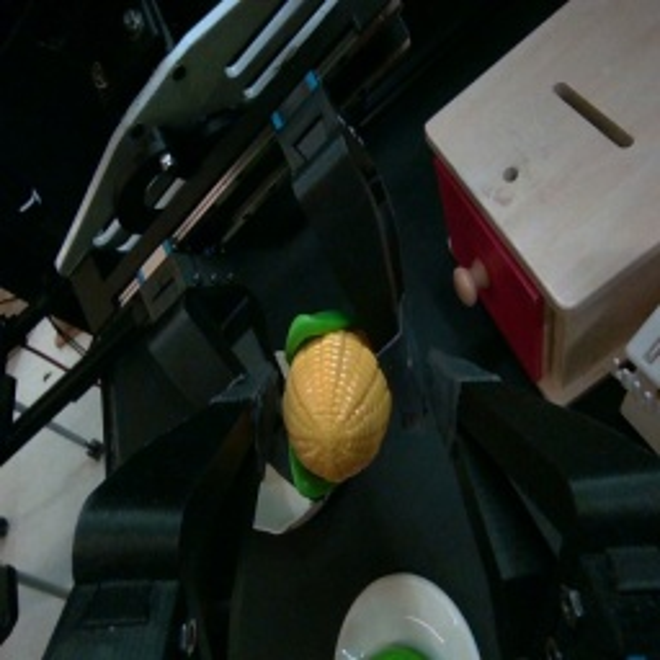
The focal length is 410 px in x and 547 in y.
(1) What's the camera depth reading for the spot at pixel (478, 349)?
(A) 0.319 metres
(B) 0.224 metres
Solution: (A) 0.319 metres
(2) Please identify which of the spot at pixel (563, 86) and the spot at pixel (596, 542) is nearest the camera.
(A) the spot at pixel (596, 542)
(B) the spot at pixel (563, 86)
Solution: (A) the spot at pixel (596, 542)
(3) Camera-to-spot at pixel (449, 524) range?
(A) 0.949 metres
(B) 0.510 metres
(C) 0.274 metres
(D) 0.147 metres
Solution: (C) 0.274 metres
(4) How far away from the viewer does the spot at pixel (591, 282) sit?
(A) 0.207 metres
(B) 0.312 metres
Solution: (A) 0.207 metres
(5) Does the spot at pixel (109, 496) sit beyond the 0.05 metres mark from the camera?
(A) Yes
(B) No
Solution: (A) Yes
